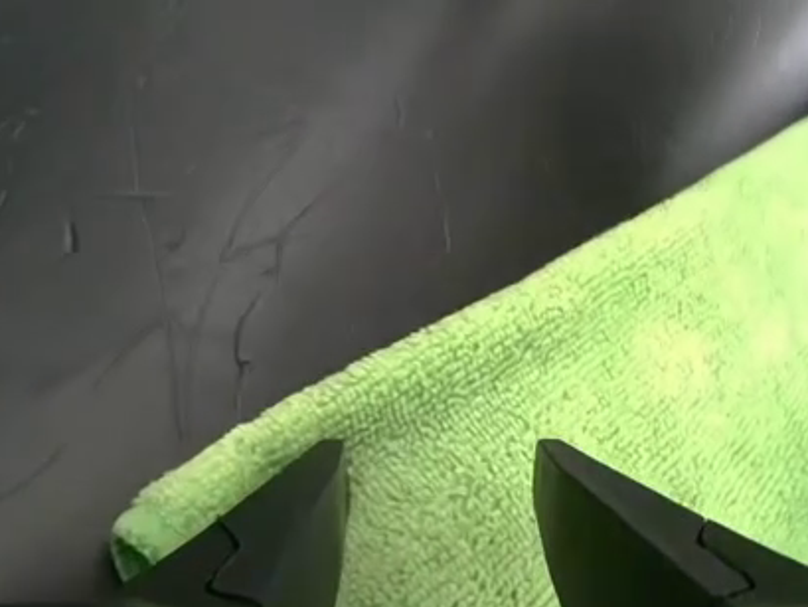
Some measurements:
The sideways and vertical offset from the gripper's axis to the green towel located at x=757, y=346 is 3 inches right and 0 inches up.
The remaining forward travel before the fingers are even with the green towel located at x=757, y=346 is 2 inches.
